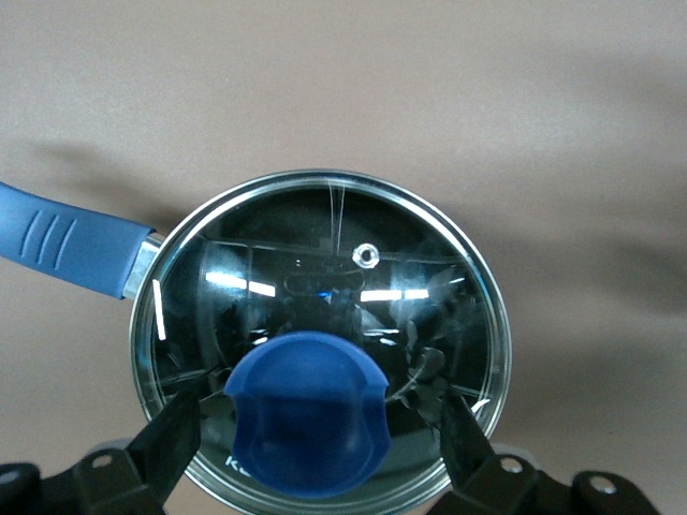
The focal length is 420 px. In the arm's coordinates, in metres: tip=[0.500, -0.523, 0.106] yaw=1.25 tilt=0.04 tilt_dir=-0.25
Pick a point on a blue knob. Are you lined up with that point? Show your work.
Blue knob: pixel (306, 414)
Spot straight below the gripper: (320, 419)
Error right in the picture ≈ -0.003 m
Error up in the picture ≈ 0.010 m
Picture right, in the arm's axes = (cos(yaw), sin(yaw)) = (cos(1.25), sin(1.25)) = (0.315, 0.949)
Picture up, in the arm's axes = (-sin(yaw), cos(yaw)) = (-0.949, 0.315)
Move = error right × picture right + error up × picture up = -0.003 × (0.315, 0.949) + 0.010 × (-0.949, 0.315) = (-0.010, 0.000) m
Goal = tip + move = (0.500, -0.523) + (-0.010, 0.000) = (0.490, -0.523) m
Length of the move = √((-0.010)² + 0.000²) = 0.010 m
Lined up (within 0.02 m)? 0.010 < 0.02, so yes
